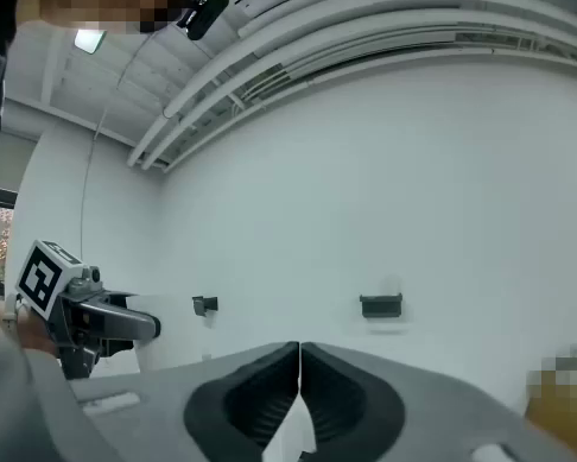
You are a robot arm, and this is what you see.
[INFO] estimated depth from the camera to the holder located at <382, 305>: 640 millimeters
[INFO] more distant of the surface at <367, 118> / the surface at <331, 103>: the surface at <331, 103>
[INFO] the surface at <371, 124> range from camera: 935 millimeters
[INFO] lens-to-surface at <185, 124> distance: 1417 millimeters
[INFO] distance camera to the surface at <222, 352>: 1060 millimeters
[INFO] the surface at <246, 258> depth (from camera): 1130 millimeters
